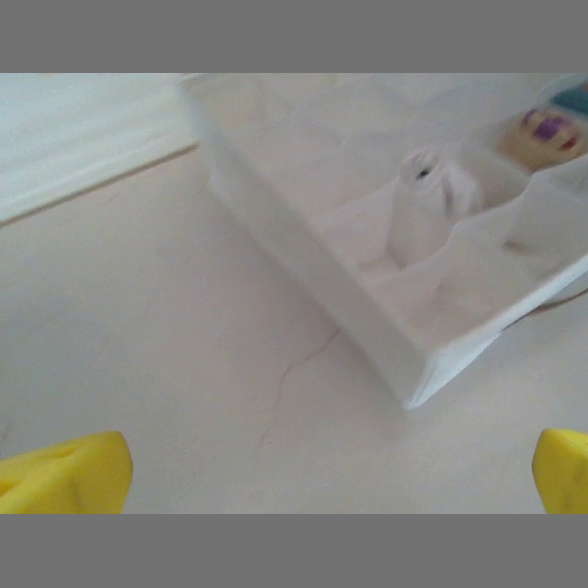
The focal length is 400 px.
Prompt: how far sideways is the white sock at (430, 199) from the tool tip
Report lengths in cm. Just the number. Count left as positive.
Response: -7.5

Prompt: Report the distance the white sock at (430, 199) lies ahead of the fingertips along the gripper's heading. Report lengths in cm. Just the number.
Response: 22.7

